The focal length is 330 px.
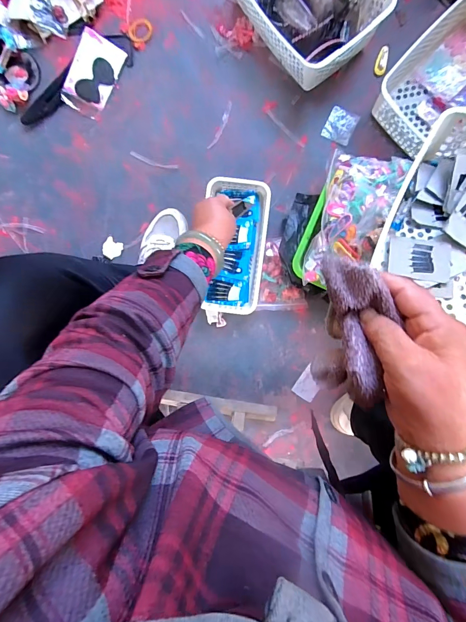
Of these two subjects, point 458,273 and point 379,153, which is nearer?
point 458,273

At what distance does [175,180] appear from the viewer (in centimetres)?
70.2

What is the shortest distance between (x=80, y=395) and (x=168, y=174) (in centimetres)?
60.4

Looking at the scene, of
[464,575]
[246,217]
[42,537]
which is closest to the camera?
[42,537]

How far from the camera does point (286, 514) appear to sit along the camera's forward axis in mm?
227

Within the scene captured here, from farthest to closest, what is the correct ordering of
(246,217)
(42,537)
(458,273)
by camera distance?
1. (246,217)
2. (458,273)
3. (42,537)

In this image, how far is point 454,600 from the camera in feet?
0.715

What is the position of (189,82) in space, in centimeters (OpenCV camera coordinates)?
(-9.2, -48.2, 69.6)

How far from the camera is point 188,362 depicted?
0.748 meters

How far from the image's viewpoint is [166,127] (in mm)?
707

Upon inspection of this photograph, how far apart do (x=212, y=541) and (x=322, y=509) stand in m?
0.096

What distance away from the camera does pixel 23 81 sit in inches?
27.40

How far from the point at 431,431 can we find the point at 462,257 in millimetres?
378

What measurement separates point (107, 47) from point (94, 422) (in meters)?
0.787

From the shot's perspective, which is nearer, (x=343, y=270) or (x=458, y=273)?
(x=343, y=270)

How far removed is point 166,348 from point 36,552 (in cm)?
22.1

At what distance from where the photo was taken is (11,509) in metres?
0.124

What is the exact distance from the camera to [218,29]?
0.682m

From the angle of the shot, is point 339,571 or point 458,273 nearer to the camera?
point 339,571

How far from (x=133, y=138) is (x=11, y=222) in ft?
1.057

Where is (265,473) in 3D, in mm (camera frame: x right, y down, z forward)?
(25, 124, 252)

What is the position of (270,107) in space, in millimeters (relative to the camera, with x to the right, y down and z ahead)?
(80, -429, 696)

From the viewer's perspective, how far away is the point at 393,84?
2.237ft
